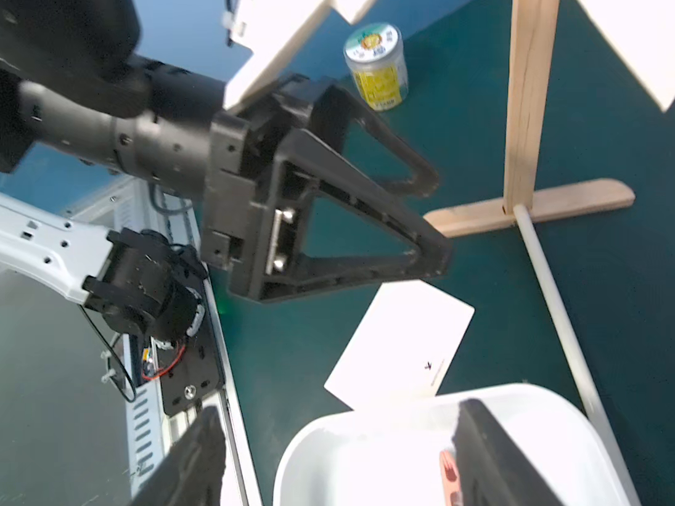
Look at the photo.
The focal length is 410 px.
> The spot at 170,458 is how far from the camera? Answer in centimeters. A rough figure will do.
8 cm
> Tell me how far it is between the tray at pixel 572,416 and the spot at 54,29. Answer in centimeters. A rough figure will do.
38 cm
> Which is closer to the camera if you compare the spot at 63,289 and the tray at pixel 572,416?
the tray at pixel 572,416
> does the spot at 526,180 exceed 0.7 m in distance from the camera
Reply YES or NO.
NO
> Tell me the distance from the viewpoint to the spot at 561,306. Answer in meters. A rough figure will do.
0.40 m
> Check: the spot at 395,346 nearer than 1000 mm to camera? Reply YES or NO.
YES
